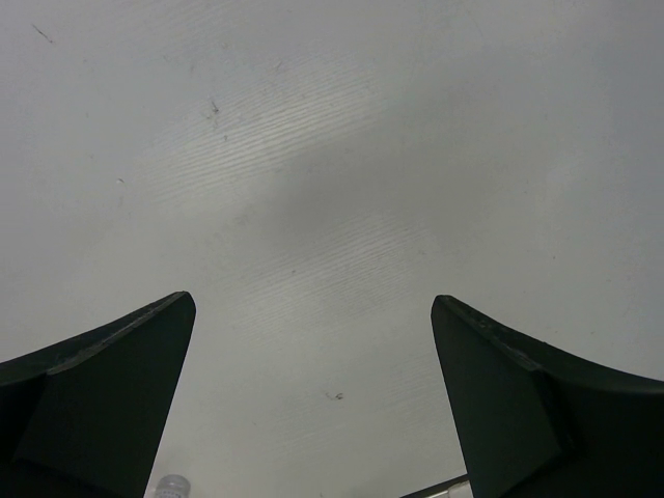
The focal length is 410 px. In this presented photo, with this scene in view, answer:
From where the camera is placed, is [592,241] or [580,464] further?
[592,241]

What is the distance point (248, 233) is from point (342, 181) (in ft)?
0.296

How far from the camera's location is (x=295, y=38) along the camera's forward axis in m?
0.304

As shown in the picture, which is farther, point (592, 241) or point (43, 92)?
point (592, 241)

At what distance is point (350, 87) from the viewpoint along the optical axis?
315mm

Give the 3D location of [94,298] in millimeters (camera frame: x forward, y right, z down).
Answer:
(348, -202, 37)

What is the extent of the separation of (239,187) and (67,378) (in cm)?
26.6

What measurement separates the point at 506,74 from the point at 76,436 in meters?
0.354

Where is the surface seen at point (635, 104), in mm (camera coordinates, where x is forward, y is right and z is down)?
(329, 252, -124)

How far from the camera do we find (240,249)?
0.344m

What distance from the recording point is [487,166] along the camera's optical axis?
336 mm

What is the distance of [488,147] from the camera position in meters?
0.332

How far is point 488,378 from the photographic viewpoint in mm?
100

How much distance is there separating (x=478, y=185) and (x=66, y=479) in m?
0.332

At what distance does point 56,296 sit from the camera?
346 millimetres

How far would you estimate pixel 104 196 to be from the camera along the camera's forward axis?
1.073ft

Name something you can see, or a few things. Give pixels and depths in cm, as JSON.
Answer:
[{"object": "table", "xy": [332, 156], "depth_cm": 32.8}]

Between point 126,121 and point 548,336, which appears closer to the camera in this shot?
point 126,121
